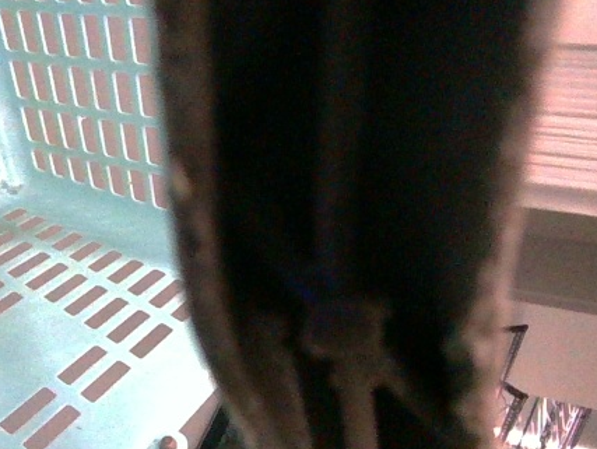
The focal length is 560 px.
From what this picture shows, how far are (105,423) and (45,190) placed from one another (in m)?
0.171

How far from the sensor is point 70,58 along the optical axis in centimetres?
27.9

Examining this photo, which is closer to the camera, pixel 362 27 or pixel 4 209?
pixel 362 27

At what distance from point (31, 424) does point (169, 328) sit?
2.72 inches

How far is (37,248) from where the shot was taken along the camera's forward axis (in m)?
0.291

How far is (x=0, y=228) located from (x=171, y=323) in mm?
131

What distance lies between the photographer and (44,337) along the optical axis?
0.785 feet

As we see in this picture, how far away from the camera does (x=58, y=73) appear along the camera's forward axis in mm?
286

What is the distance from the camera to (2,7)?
0.277m

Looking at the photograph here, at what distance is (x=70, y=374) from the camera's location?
0.735 ft

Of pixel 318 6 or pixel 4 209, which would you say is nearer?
pixel 318 6

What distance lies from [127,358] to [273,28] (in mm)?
200

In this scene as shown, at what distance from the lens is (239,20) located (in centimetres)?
6.2

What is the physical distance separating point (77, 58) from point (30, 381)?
0.161 meters

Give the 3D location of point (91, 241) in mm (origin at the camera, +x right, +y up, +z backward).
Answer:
(-114, -9, -297)

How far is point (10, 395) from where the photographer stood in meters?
0.214

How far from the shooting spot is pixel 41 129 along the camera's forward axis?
0.307 meters

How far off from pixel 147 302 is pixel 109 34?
0.132m

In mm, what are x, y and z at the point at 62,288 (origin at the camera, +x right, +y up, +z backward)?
(-117, -32, -266)

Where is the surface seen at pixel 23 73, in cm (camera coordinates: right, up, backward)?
(-15.1, 8.3, -29.4)
